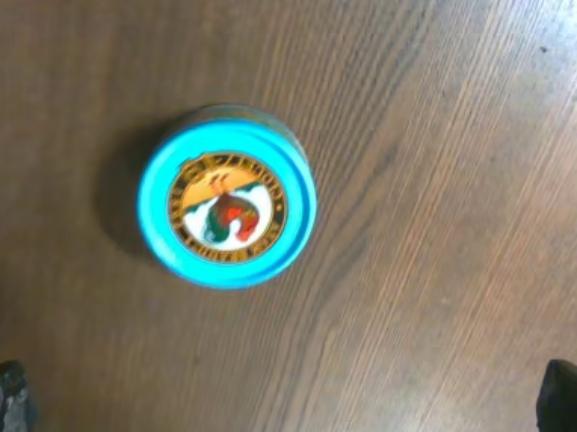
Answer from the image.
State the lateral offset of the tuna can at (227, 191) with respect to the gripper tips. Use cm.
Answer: 2.5 left
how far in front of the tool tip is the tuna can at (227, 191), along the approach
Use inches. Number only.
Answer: 4.4
